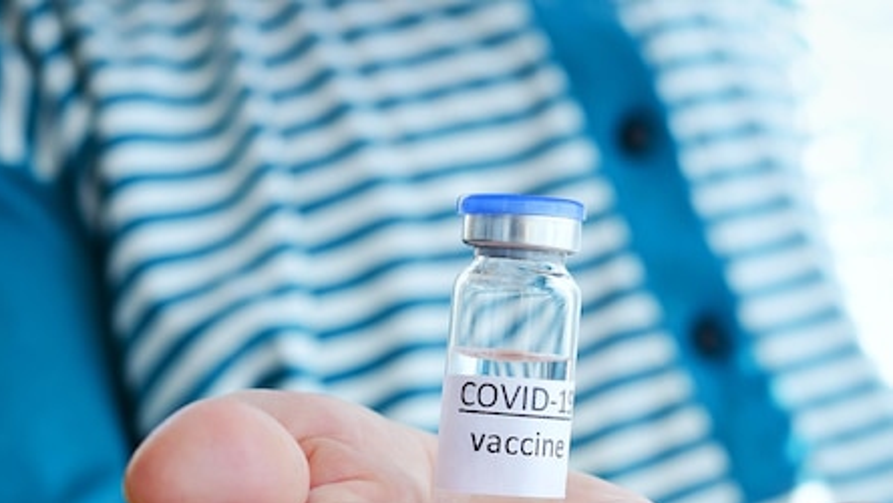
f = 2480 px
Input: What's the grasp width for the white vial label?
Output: 1.5 cm
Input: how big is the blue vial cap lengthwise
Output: 1.5 cm
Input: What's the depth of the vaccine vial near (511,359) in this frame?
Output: 29.7 cm
